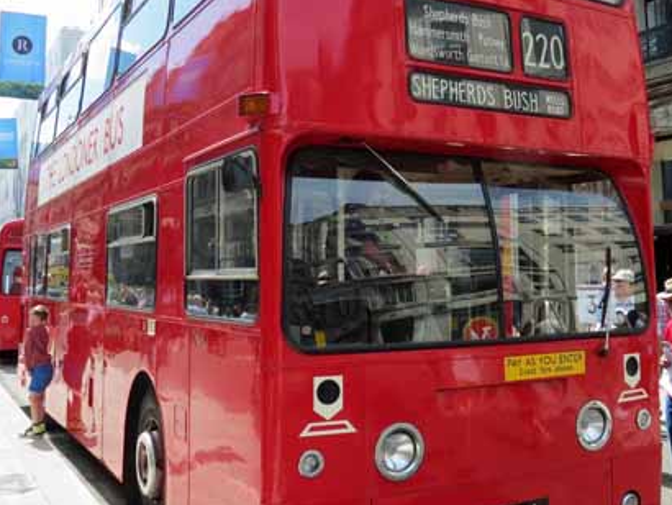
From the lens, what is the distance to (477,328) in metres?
4.46

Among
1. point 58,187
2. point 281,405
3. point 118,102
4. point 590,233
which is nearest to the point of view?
point 281,405

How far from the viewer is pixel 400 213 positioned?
429 centimetres

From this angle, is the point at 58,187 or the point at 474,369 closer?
the point at 474,369

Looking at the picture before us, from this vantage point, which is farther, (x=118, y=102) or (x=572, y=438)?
(x=118, y=102)

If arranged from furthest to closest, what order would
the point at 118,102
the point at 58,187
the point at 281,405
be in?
1. the point at 58,187
2. the point at 118,102
3. the point at 281,405

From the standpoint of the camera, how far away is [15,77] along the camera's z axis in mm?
23373

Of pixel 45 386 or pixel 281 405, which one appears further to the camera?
pixel 45 386

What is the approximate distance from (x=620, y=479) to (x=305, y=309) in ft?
7.02

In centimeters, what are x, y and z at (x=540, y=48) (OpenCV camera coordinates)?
(116, -116, 476)

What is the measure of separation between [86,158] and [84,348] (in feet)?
5.80

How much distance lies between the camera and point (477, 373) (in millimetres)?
4401

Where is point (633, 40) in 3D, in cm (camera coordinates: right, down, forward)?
(187, -134, 524)

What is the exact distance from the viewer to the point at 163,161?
5673mm

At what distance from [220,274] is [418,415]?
130cm

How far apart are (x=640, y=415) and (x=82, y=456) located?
627 centimetres

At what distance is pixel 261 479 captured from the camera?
4040mm

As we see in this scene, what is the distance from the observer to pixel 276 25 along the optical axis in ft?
13.5

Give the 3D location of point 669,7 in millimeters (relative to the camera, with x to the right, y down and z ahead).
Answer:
(8436, -6194, 20920)

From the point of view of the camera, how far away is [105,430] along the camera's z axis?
744 centimetres

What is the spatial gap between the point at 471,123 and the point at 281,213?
3.71 ft

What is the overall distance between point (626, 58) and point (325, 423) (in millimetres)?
2910

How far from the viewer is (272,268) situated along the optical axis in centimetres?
408
